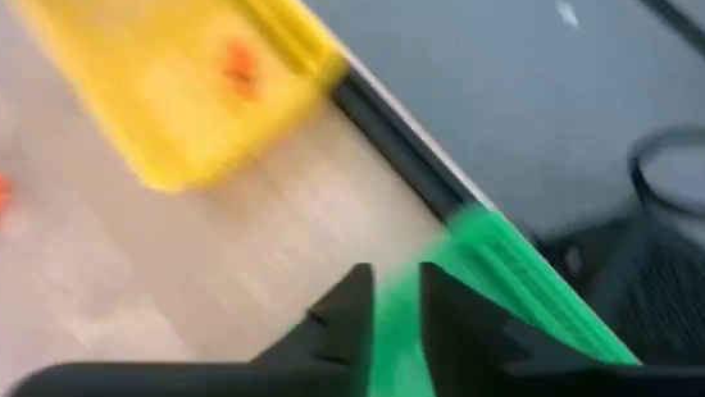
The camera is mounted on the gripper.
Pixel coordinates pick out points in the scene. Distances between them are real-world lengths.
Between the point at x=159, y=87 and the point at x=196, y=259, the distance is 11 cm.
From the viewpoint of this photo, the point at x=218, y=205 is 26 cm away.
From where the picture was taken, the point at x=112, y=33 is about 27 cm away.
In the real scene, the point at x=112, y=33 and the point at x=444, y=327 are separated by 29 cm, point to point.
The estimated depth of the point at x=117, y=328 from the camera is 24 cm.
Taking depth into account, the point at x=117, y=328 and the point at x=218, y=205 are 9 cm apart.
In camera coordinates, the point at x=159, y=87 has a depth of 27 cm.
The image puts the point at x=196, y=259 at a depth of 25 cm.
